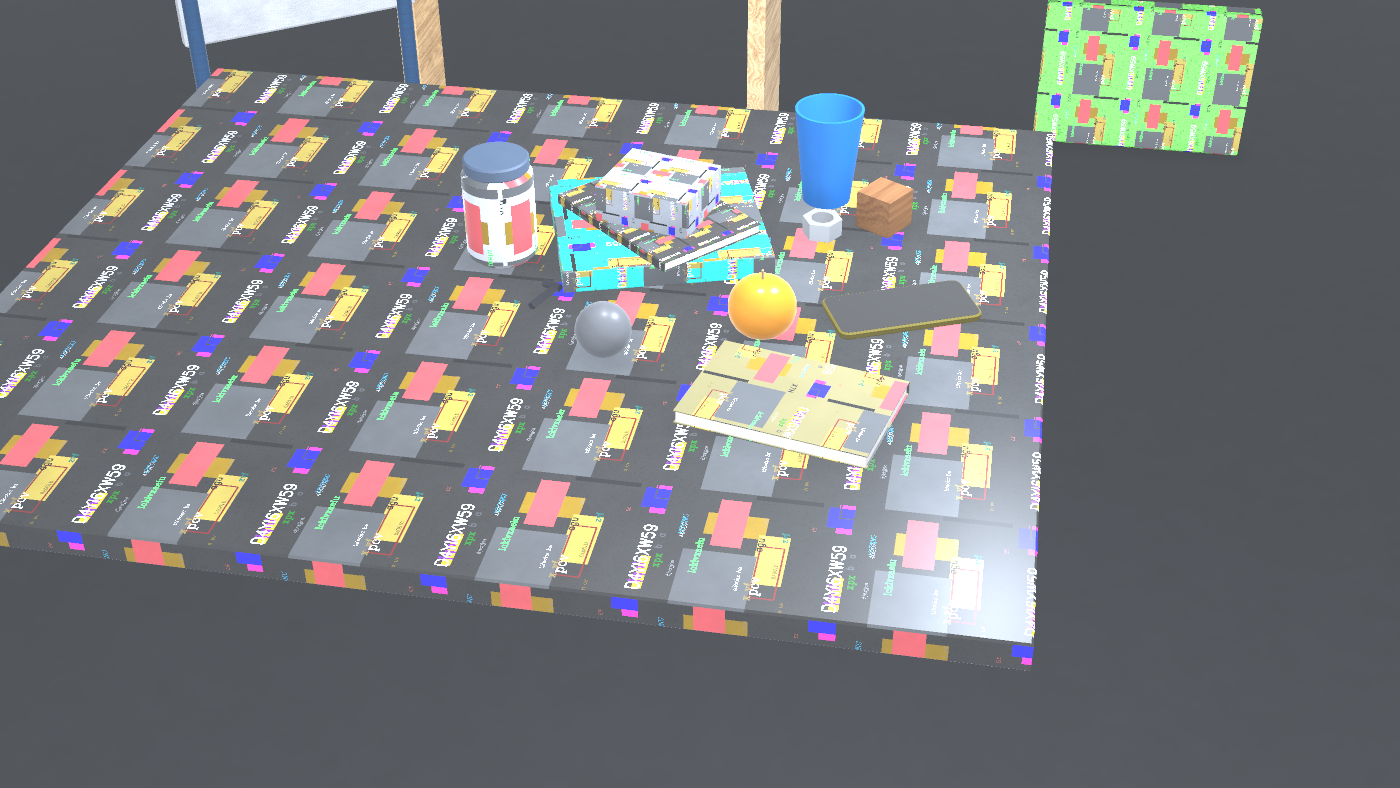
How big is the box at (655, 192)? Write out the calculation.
Actual size ≈ 13.0 cm
Edge pixels: (599, 181), (716, 204)
Size in the image = √((716 - 599)² + (204 - 181)²) = 119 px
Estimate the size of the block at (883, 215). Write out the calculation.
Actual size ≈ 6.5 cm
Edge pixels: (882, 236), (886, 179)
Size in the image = √((886 - 882)² + (236 - 179)²) = 57 px
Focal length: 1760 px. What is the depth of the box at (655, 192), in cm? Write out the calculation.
Distance = focal length × actual size / size in the image = 1760 × 13.0 / 119 = 192.3 cm
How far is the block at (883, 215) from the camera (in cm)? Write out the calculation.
Distance = focal length × actual size / size in the image = 1760 × 6.5 / 57 = 200.7 cm
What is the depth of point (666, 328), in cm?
180.1
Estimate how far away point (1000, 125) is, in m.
4.262
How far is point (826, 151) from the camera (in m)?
1.956
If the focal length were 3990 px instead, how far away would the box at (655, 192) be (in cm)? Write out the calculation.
Distance = focal length × actual size / size in the image = 3990 × 13.0 / 119 = 435.9 cm
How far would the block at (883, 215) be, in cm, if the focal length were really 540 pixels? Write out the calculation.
Distance = focal length × actual size / size in the image = 540 × 6.5 / 57 = 61.6 cm
